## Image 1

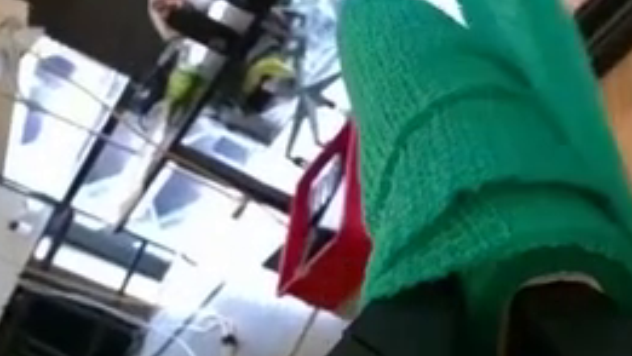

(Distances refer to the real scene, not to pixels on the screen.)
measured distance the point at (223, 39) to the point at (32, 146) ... 2.48 m
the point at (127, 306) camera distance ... 4.91 m
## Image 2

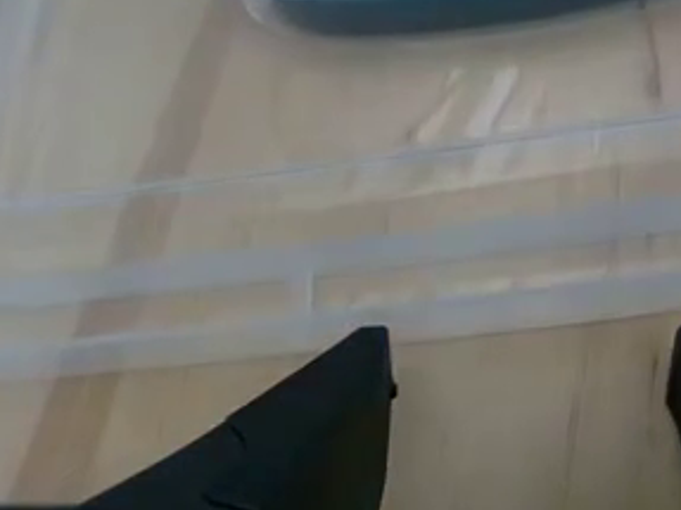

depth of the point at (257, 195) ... 0.14 m
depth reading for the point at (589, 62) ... 0.13 m
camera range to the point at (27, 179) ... 0.15 m
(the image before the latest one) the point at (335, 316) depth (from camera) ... 2.84 m
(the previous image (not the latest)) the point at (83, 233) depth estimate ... 4.83 m
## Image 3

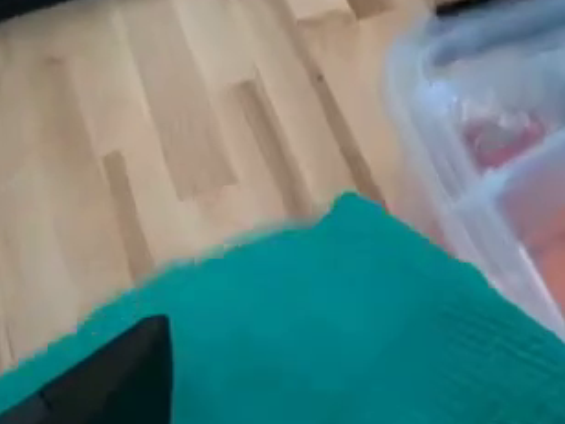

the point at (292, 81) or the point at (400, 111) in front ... The point at (400, 111)
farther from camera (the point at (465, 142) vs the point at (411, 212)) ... The point at (411, 212)
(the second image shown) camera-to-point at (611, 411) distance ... 0.11 m
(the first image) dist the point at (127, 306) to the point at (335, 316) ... 2.41 m
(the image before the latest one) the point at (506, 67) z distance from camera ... 0.14 m
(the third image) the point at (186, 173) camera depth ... 0.42 m
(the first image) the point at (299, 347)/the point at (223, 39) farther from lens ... The point at (299, 347)
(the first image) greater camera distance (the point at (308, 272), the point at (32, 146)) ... The point at (32, 146)
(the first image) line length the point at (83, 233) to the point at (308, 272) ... 2.50 m
